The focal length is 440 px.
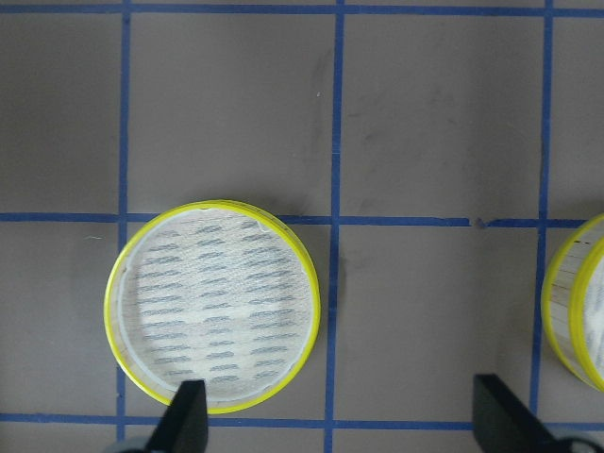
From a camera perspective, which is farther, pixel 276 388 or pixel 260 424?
pixel 260 424

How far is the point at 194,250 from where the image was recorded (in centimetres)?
45.9

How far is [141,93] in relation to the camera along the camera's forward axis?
47.6cm

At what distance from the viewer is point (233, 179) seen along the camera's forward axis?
19.22 inches

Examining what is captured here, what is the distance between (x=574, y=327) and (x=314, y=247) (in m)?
0.274

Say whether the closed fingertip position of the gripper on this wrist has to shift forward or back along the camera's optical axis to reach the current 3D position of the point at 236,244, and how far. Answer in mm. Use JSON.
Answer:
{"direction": "forward", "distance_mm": 301}

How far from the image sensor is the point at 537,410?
0.518 metres

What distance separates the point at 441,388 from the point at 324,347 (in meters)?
0.146

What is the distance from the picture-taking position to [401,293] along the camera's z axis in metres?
0.502

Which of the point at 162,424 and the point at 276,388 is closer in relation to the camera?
the point at 162,424

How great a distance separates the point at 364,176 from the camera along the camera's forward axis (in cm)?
49.1

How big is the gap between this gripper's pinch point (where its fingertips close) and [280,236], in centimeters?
29.3

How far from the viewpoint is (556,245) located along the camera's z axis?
501 millimetres

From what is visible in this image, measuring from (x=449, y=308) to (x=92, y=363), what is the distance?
41.4cm

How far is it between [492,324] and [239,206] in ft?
1.053

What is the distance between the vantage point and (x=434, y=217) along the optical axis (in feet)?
1.628

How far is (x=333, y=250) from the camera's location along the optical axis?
49.8 cm

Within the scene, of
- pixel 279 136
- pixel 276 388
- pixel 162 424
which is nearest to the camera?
pixel 162 424

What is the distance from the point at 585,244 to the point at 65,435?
2.004 feet

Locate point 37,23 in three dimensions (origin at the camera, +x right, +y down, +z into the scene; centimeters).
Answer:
(-29.2, -21.6, 46.7)

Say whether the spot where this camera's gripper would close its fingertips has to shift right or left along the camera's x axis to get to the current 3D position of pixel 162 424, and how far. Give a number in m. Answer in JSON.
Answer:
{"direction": "left", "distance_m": 0.050}

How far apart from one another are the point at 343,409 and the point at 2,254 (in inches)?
16.70

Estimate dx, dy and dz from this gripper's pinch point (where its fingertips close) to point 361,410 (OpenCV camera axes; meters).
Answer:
(0.053, 0.159, 0.353)

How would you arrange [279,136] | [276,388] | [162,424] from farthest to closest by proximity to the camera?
1. [279,136]
2. [276,388]
3. [162,424]

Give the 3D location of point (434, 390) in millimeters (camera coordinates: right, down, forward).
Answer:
(149, 196, 512)

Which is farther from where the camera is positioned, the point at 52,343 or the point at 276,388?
the point at 52,343

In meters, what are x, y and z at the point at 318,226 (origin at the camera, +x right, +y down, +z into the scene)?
(0.012, 0.003, 0.496)
